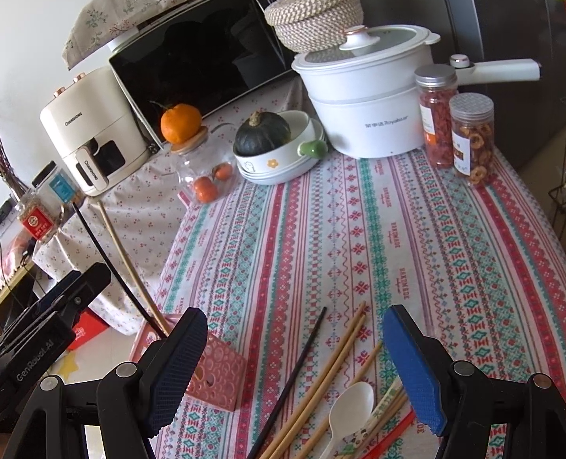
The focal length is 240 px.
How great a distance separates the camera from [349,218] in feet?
1.31

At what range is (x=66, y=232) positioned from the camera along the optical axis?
65.3 centimetres

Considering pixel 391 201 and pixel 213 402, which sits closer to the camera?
pixel 213 402

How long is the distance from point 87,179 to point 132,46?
35.8 centimetres

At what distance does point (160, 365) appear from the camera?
0.08m

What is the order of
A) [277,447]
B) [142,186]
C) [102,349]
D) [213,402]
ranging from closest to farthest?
[277,447], [213,402], [142,186], [102,349]

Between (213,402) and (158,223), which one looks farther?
(158,223)

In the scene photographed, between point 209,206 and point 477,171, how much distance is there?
477mm

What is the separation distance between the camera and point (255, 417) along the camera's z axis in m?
0.26

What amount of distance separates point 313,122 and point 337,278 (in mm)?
303

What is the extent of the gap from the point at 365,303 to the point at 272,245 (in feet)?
0.57

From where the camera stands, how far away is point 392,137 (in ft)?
1.35

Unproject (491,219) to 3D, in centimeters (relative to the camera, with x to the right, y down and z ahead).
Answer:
(25.8, -1.2, 29.6)

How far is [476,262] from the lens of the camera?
273 mm

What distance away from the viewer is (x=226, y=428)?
0.26 meters

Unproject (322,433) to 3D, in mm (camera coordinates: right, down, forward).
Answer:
(34, 189, 221)

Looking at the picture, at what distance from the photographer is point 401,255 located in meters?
0.33

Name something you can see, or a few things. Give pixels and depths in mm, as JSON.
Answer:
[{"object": "white spoon", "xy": [345, 413], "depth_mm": 222}]
